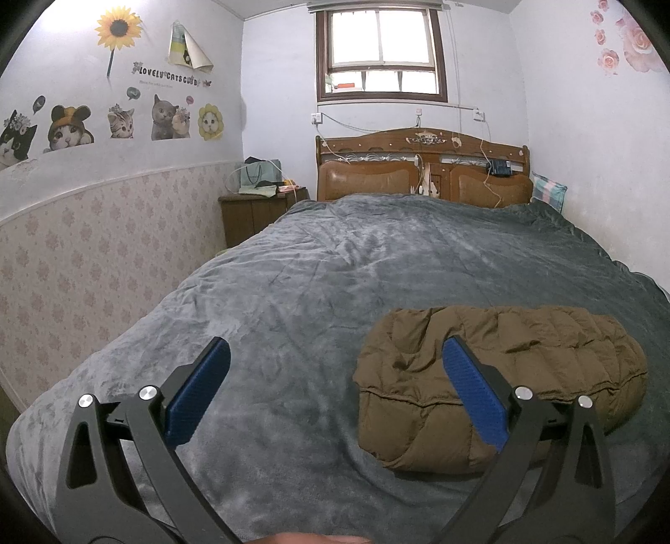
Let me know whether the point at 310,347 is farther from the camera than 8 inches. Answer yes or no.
Yes.
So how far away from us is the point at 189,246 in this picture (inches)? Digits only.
64.8
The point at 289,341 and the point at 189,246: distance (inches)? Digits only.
60.2
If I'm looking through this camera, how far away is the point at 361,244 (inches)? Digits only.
41.0
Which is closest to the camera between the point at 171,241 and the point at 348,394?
point at 348,394
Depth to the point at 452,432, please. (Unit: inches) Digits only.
8.5
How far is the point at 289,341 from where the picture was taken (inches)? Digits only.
19.4
